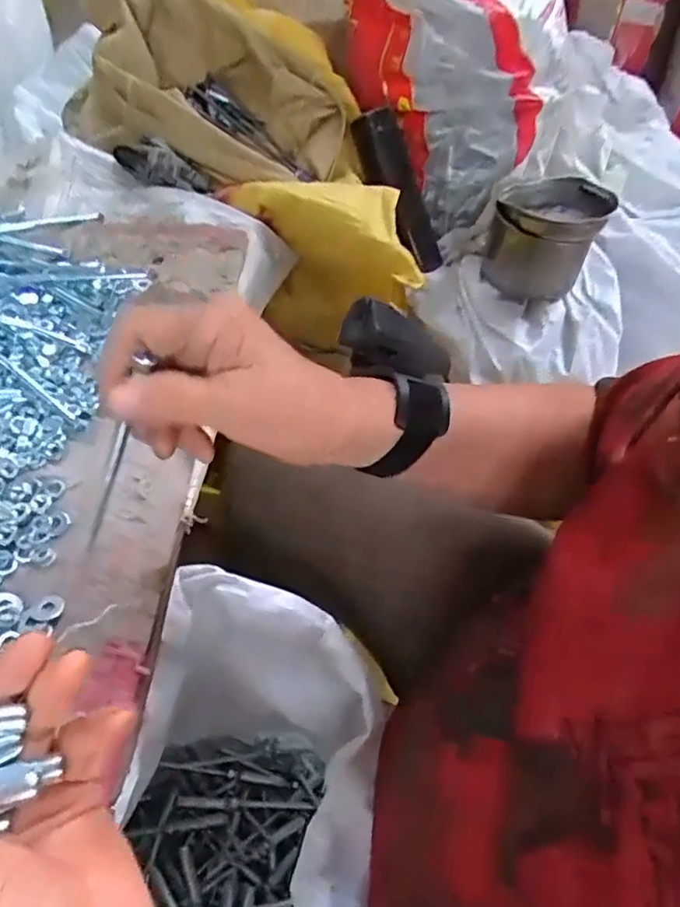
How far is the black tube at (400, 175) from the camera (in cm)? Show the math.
Edge pixels: (369, 110), (423, 273)
Real size ~ 25.0 cm
Apparent size = sqrt((423 - 369)**2 + (273 - 110)**2) = 172 px
Focal length ~ 620 px
Depth = focal length * real size / apparent size = 620 * 25.0 / 172 = 90.1 cm
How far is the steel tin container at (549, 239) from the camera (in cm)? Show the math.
Edge pixels: (494, 207), (617, 207)
Real size ~ 17.3 cm
Apparent size = 617 - 494 = 123 px
Depth = focal length * real size / apparent size = 620 * 17.3 / 123 = 87.2 cm
